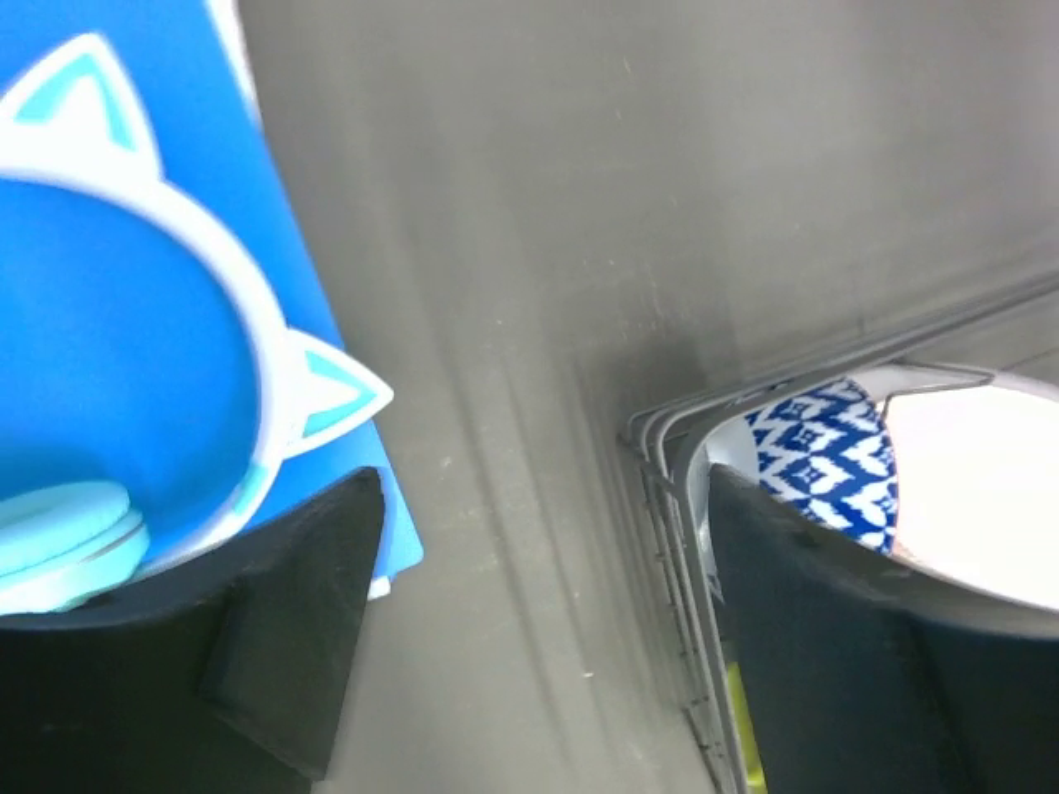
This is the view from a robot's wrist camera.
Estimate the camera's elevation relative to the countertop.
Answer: 0.311 m
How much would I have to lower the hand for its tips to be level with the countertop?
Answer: 0.172 m
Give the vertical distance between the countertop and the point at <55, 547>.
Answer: 0.069 m
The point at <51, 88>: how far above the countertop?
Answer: 0.036 m
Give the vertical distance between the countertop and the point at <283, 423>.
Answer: 0.033 m
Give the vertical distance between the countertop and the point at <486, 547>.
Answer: 0.000 m
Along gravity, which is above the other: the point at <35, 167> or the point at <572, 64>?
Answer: the point at <35, 167>
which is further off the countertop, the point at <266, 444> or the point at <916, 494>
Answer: the point at <916, 494>
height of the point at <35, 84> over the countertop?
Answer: 0.037 m
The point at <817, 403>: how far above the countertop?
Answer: 0.099 m
